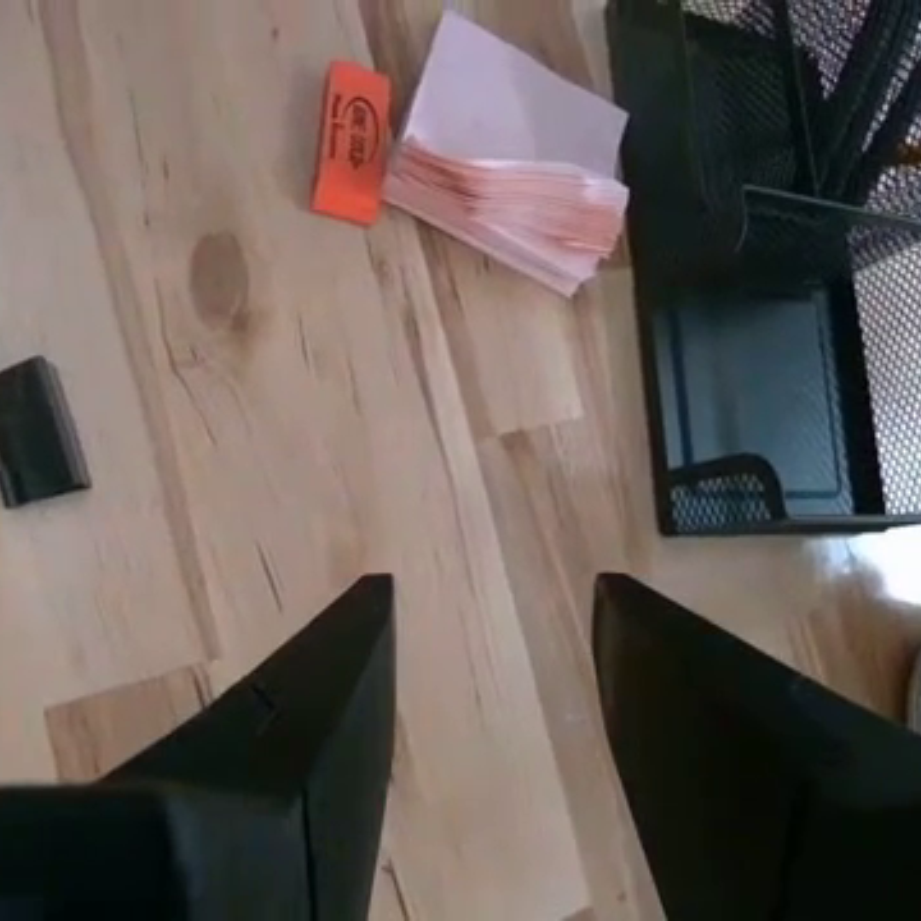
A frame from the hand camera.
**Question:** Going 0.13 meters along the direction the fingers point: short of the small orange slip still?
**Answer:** yes

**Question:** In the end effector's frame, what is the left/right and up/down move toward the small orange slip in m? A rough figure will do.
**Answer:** 0.03 meters left, 0.06 meters up

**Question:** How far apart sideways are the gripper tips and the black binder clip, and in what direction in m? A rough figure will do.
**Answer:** 0.10 meters left

